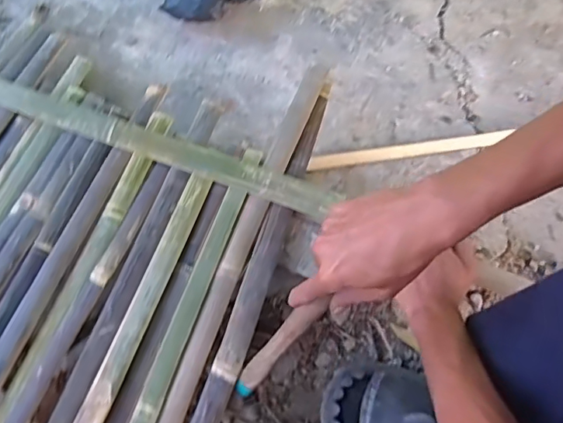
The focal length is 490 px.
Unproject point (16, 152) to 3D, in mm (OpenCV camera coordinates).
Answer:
(-359, -80, 627)

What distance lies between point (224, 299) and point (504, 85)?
64.3 centimetres

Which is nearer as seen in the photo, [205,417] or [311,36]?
[205,417]

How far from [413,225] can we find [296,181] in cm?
25.0

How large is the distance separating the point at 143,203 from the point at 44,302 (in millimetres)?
167

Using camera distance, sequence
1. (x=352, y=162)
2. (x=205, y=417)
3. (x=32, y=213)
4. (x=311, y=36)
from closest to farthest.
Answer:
(x=205, y=417), (x=32, y=213), (x=352, y=162), (x=311, y=36)

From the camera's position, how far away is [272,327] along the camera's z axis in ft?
2.204

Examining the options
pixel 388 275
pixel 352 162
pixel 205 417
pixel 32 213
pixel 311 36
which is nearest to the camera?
pixel 388 275

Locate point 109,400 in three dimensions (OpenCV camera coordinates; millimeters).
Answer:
(-185, 201, 524)

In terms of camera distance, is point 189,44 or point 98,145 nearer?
point 98,145

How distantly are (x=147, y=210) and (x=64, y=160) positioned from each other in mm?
136

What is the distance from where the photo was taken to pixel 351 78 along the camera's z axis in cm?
84.5

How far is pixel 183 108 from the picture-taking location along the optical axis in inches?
29.40

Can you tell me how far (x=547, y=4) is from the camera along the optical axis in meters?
0.972

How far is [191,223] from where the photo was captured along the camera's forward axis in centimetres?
61.6

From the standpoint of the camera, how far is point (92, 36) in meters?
0.804

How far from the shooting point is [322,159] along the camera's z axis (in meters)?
0.757

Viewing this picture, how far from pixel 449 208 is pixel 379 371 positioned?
1.077ft

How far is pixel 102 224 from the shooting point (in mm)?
599

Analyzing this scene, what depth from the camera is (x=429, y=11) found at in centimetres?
93.2

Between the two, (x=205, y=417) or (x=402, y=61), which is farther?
(x=402, y=61)

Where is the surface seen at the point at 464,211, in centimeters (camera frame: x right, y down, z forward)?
(13.9, -0.1, 39.7)

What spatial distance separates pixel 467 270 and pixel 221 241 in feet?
0.967
